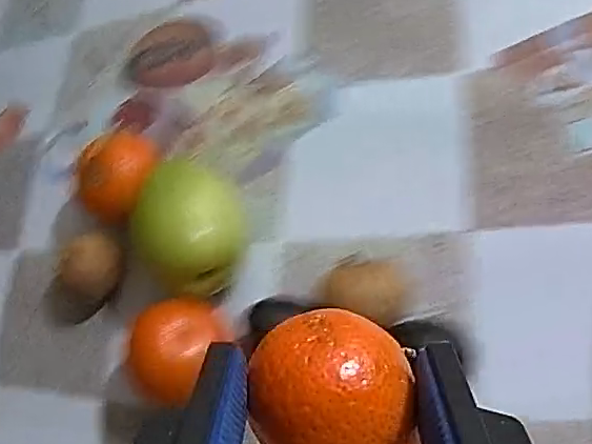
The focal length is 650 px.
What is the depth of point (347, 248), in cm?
22.1
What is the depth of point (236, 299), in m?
0.23
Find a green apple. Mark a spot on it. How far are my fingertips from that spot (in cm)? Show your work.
Where the fingertips would meet: pixel (329, 374), depth ~ 12.9 cm
Green apple: pixel (189, 216), depth ~ 20.9 cm
Forward = object depth - fingertip depth = 20.9 - 12.9 = 8.0 cm
Right of the fingertips ~ -4.5 cm
Down from the fingertips ~ -3.0 cm
Total distance = sqrt(forward**2 + right**2 + down**2) = sqrt(8.0**2 + (-4.5)**2 + (-3.0)**2) = 9.7 cm
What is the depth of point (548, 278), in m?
0.19
